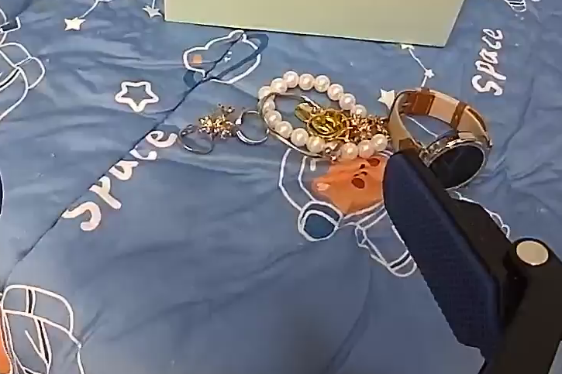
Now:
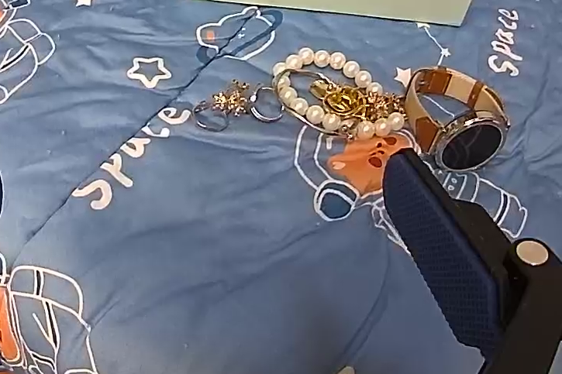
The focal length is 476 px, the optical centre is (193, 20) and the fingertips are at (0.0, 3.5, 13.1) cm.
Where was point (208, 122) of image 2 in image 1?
[195, 145]
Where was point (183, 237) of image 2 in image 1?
[170, 257]
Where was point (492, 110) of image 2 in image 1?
[475, 130]
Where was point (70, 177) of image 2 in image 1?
[60, 199]
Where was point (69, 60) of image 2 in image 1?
[58, 83]
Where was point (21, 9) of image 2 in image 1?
[11, 33]
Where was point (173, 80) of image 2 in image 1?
[160, 104]
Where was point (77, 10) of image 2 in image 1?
[66, 34]
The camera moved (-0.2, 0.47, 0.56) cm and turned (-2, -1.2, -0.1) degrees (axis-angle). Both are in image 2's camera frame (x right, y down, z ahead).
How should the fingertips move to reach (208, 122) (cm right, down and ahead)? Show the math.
Same point in image 1: (195, 145)
Lens distortion: small
Without the rotation = (195, 145) rotated by (2, 1.2, 0.1) degrees = (205, 127)
Shift in y = 127 − 122 = 5 px, too small to triangulate
Depth ≈ 23.2 cm
Right of the camera = (x − centre x) × depth ÷ focal length = (208 − 193) × 23.2 ÷ 476 = 0.7 cm
Down from the camera = (y − centre y) × depth ÷ focal length = (122 − 20) × 23.2 ÷ 476 = 5.0 cm
Offset = (right, down, depth) − fingertips = (0.7, 5.0, 23.2) − (0.0, 3.5, 13.1) = (0.7, 1.5, 10.1) cm
Would the fingertips close on that exact spot? no
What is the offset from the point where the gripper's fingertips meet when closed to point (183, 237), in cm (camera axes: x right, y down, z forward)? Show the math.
Same point in image 1: (170, 257)
Lens distortion: too large to triangulate
Depth ≈ 18.1 cm
Right of the camera ≈ -0.4 cm
Down from the camera ≈ 8.9 cm
Offset = (right, down, depth) − fingertips = (-0.4, 8.9, 18.1) − (0.0, 3.5, 13.1) = (-0.4, 5.4, 5.0) cm
Would the fingertips close on that exact spot? no
